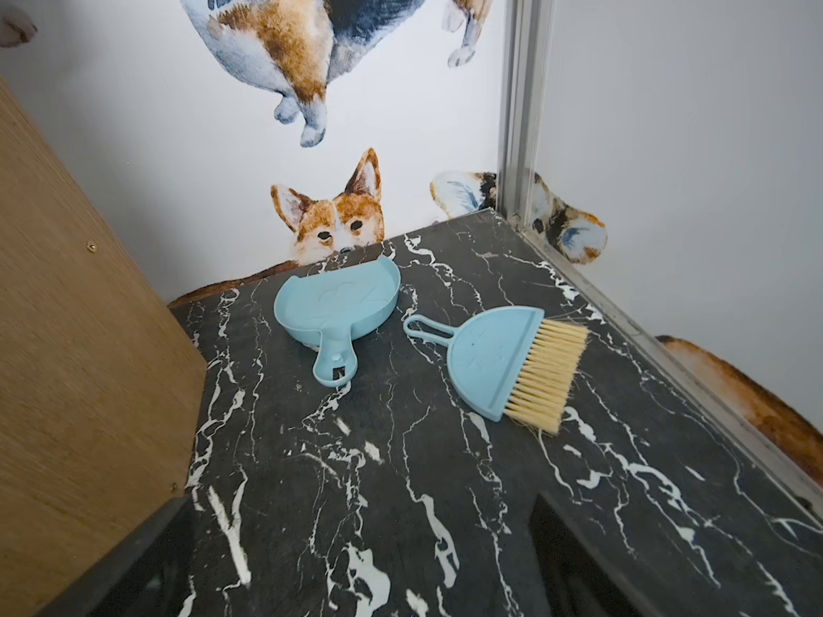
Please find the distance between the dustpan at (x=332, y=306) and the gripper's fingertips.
12.9 in
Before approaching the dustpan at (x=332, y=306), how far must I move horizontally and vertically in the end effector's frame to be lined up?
left: 1.7 in; down: 3.6 in
